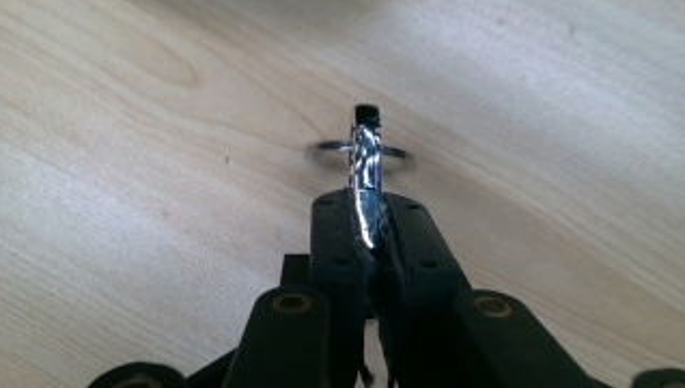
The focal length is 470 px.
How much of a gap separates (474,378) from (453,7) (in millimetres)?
109

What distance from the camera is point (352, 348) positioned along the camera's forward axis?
0.082 m

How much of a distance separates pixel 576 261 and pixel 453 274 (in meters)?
0.079

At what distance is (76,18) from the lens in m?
0.140

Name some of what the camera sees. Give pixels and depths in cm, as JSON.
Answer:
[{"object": "dark stone", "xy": [362, 162], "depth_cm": 9.2}]

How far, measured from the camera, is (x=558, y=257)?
13.9cm

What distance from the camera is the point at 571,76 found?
0.138 m

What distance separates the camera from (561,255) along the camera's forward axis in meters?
0.139

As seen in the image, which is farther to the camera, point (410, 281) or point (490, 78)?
point (490, 78)

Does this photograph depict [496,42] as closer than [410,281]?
No

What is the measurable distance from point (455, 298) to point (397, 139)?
0.071 m

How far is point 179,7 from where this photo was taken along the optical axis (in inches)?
5.49

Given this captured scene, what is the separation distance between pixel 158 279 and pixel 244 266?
27 millimetres

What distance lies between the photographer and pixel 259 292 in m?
0.141

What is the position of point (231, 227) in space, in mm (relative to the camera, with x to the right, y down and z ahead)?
(-34, 10, 141)

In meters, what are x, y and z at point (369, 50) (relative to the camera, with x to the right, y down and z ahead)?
(0.008, -0.042, 0.139)

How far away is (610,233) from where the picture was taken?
139 millimetres
